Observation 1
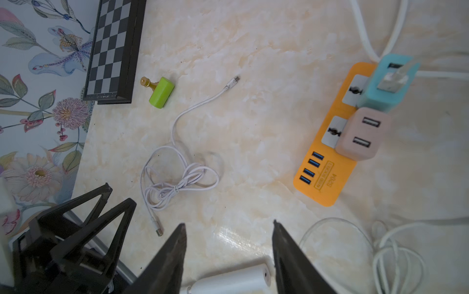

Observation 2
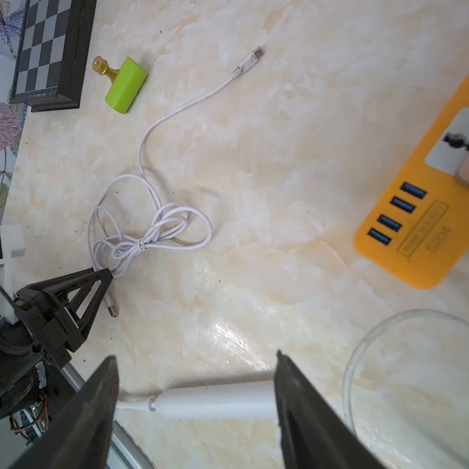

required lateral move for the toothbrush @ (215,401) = Right.
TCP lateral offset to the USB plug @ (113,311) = Left 10.6 cm.
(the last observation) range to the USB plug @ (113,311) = 32.8 cm.
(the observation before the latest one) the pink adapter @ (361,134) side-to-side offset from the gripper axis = Right 11.9 cm.
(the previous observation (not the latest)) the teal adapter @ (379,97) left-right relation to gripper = Right.
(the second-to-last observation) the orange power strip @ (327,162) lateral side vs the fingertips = Right.
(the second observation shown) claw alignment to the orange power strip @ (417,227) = Right 12.7 cm and up 1.9 cm.
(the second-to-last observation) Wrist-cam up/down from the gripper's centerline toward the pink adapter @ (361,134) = Up.
